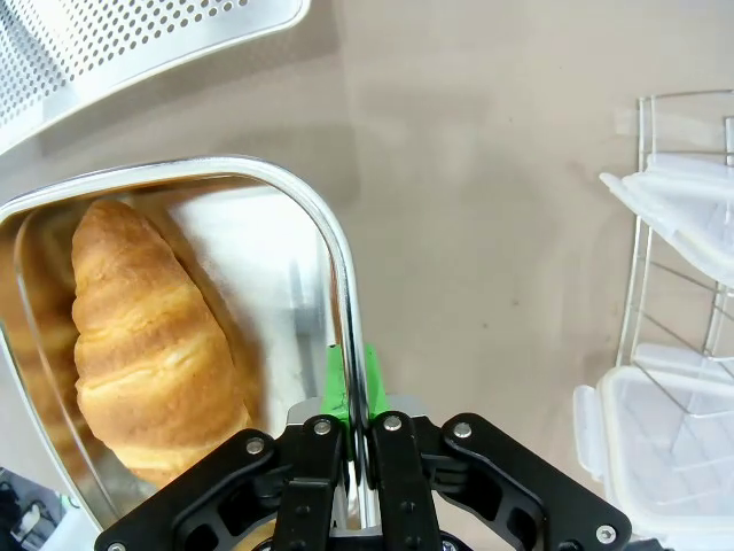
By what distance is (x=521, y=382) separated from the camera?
0.969ft

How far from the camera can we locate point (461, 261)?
0.28 metres

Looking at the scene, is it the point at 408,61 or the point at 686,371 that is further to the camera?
the point at 686,371

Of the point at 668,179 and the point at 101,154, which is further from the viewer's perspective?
the point at 101,154

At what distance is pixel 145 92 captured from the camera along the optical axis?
26.4 cm

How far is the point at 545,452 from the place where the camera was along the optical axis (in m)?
0.31

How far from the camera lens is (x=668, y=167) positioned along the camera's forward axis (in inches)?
9.13

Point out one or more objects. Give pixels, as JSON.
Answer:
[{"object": "roll", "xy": [148, 334]}]

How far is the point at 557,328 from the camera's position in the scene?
0.28 meters

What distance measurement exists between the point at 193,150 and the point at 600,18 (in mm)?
304

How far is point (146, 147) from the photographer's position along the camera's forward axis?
0.28 m

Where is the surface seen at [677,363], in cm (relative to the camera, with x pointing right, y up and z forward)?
(25.5, -6.5, 27.2)

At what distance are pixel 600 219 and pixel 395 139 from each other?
150 millimetres

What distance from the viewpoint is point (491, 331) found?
0.940ft

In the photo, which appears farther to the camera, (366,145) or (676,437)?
(676,437)

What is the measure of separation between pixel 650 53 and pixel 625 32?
0.078 feet

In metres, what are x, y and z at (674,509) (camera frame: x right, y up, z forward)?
(0.174, -0.127, 0.163)

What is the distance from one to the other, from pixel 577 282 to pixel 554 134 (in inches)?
4.06
